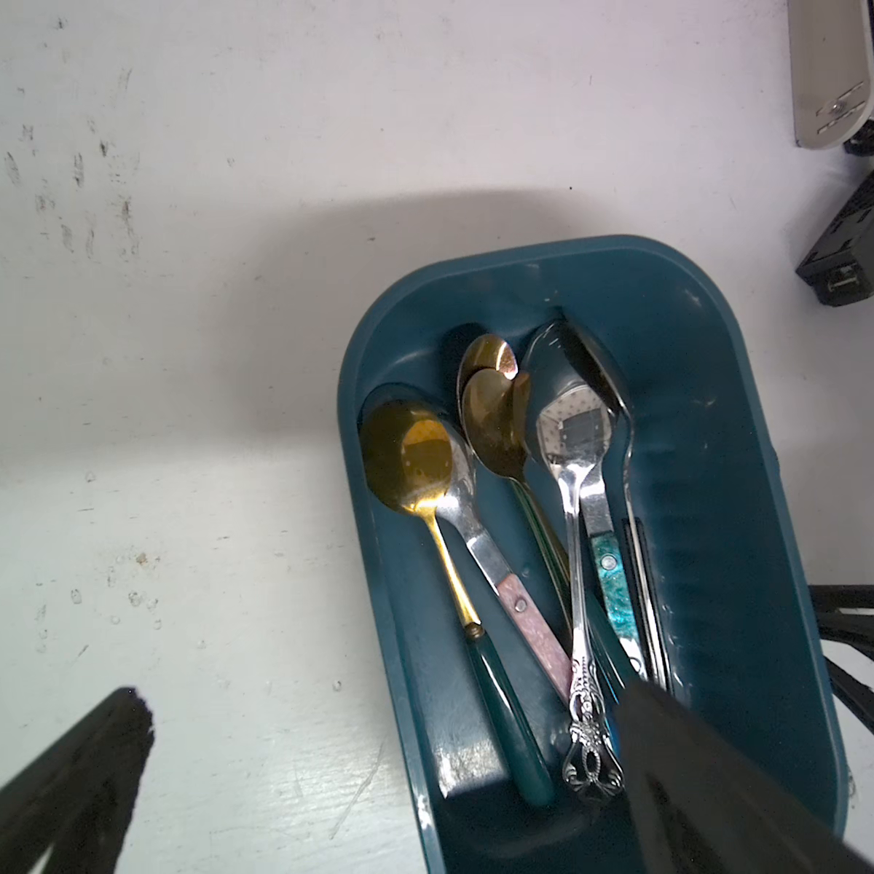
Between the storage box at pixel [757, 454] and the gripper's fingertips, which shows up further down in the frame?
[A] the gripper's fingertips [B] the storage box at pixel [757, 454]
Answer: [A] the gripper's fingertips
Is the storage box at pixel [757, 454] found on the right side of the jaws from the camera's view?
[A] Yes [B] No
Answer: [A] Yes
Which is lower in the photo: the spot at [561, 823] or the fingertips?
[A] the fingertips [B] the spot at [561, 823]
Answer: [B] the spot at [561, 823]
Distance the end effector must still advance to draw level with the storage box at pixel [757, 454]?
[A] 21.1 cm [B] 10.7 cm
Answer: [B] 10.7 cm
